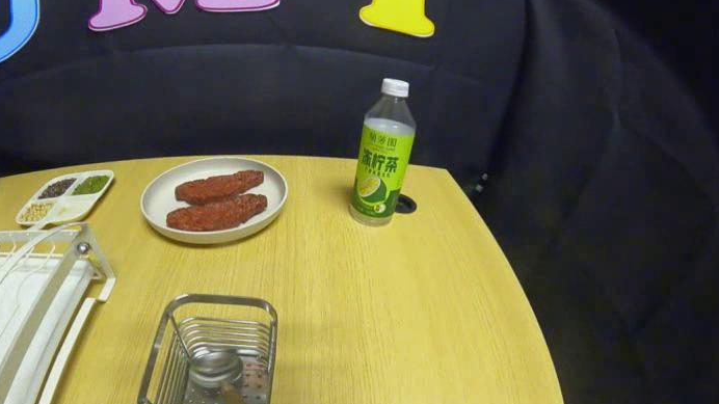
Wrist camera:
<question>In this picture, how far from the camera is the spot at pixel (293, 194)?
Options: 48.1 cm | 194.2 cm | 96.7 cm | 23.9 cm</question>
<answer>48.1 cm</answer>
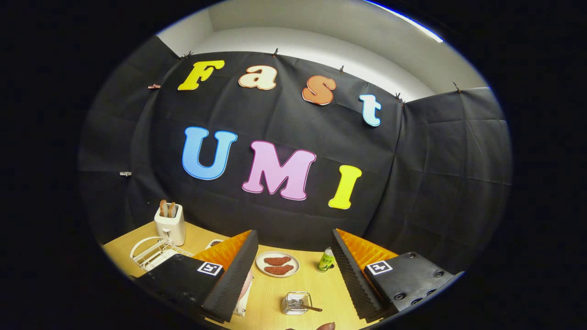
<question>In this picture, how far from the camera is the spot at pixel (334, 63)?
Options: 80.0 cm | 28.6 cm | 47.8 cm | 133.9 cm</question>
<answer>80.0 cm</answer>
